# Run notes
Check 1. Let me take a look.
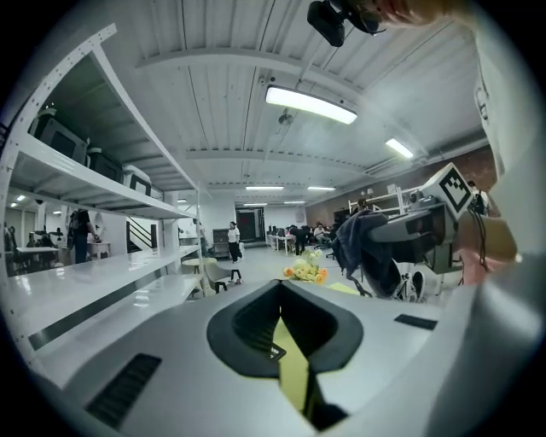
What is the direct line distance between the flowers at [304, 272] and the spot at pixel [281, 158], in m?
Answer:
2.8 metres
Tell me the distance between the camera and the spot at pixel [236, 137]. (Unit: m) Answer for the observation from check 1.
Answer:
2.2 metres
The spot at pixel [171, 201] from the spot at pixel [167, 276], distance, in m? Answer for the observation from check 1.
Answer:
1.1 metres
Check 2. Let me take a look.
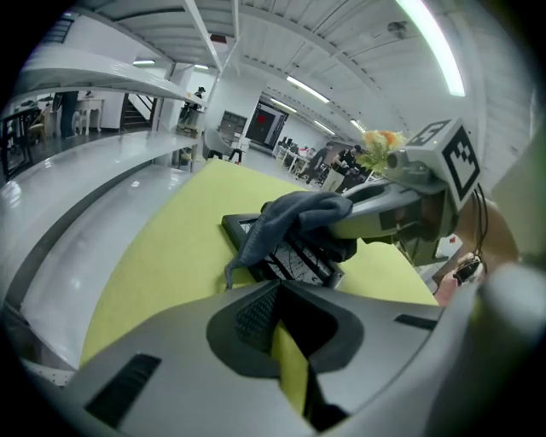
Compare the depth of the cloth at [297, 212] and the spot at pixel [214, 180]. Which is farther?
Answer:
the spot at pixel [214, 180]
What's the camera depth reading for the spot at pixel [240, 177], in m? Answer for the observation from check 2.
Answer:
0.3 metres
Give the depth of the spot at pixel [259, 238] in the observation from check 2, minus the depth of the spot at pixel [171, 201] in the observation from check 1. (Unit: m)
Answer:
-1.5 metres
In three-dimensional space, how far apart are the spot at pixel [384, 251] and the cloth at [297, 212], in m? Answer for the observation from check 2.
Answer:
0.4 metres
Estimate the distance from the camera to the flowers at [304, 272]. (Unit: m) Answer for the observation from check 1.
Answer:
0.5 metres
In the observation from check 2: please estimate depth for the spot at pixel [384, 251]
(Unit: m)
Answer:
0.4 metres
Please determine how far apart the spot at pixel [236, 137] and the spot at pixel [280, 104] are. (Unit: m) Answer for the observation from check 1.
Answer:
1.3 metres
